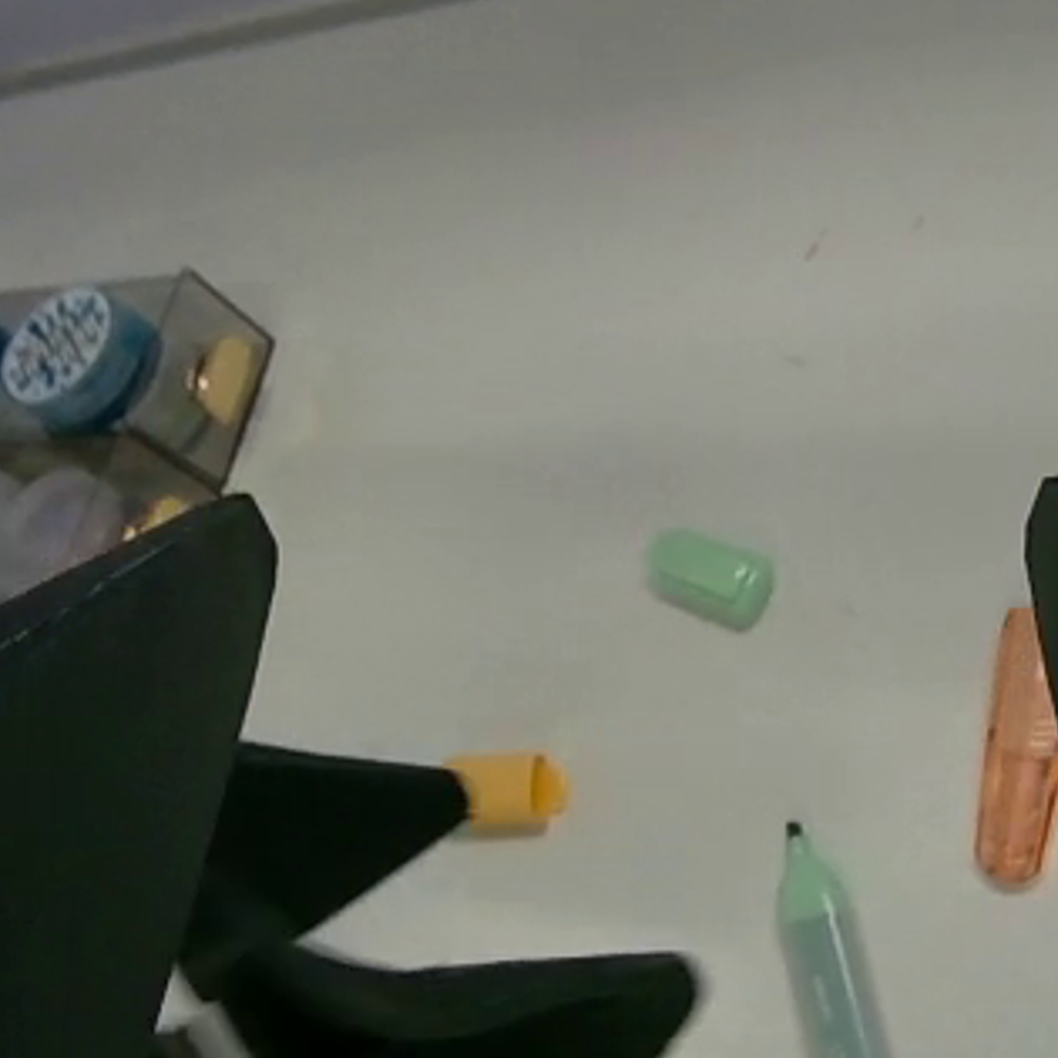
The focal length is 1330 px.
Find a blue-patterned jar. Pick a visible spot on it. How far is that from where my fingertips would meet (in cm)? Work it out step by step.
Where the fingertips would meet: pixel (645, 521), depth ≈ 14.9 cm
Blue-patterned jar: pixel (85, 354), depth ≈ 57.5 cm
Ahead = object depth − fingertip depth = 57.5 − 14.9 = 42.6 cm
Right of the fingertips ≈ -25.8 cm
Down from the fingertips ≈ -1.7 cm
Straight-line distance = √(ahead² + right² + down²) = √(42.6² + (-25.8)² + (-1.7)²) = 49.8 cm
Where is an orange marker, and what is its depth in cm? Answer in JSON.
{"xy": [1026, 757], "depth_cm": 40.7}
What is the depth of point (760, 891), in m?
0.426
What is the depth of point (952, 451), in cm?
47.8
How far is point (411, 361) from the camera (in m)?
0.599
